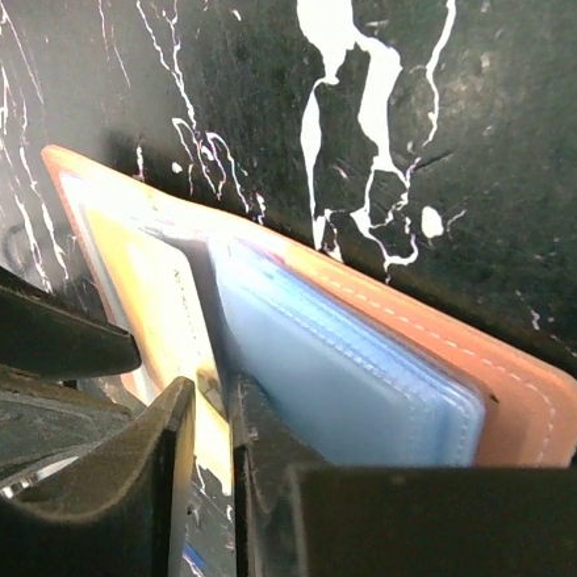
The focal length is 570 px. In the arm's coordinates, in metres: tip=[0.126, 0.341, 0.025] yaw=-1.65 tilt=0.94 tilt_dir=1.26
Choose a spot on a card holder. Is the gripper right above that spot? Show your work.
Card holder: pixel (367, 401)
Going straight down, the gripper lands at: (215, 385)
Offset right in the image ~ 0.045 m
Offset up in the image ~ 0.031 m (measured in the arm's xy plane; from this camera angle, the point appears below the landing spot)
Image right, in the arm's axes = (cos(yaw), sin(yaw)) = (cos(-1.65), sin(-1.65)) = (-0.079, -0.997)
Image up, in the arm's axes = (-sin(yaw), cos(yaw)) = (0.997, -0.079)
Move = offset right * image right + offset up * image up = 0.045 * (-0.079, -0.997) + 0.031 * (0.997, -0.079) = (0.027, -0.047) m
Goal = tip + move = (0.126, 0.341) + (0.027, -0.047) = (0.153, 0.294) m
Length of the move = sqrt(0.027**2 + (-0.047)**2) = 0.054 m
Lined up (within 0.02 m)? 0.054 >= 0.02, so no
